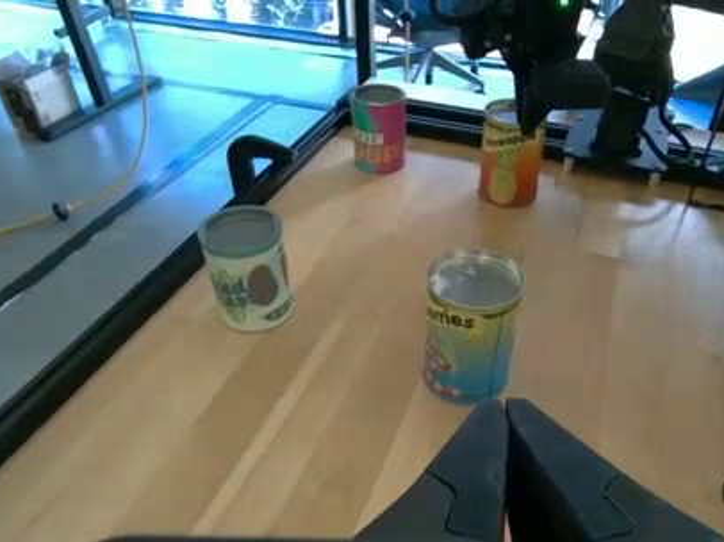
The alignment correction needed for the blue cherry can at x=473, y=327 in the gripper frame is 1 cm right and 8 cm down.
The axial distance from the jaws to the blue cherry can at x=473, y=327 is 27 cm.
